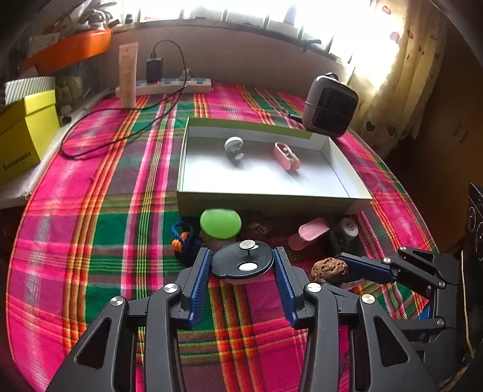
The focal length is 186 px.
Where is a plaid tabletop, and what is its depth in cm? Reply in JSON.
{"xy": [91, 187], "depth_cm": 17.1}
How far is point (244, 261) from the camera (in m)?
0.110
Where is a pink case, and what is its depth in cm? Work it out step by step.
Location: (286, 155)
Edges: (274, 143), (296, 171)
Span in the image = sqrt((296 - 274)^2 + (171 - 143)^2) = 36 px
True span: about 5.0 cm
Depth = focal length * true span / span in the image = 186 * 5.0 / 36 = 25.8 cm
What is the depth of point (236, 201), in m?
0.169
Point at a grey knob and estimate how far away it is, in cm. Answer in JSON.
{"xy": [234, 147], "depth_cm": 24.1}
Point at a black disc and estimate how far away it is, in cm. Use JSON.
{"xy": [241, 264], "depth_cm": 10.9}
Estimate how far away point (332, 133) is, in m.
0.367
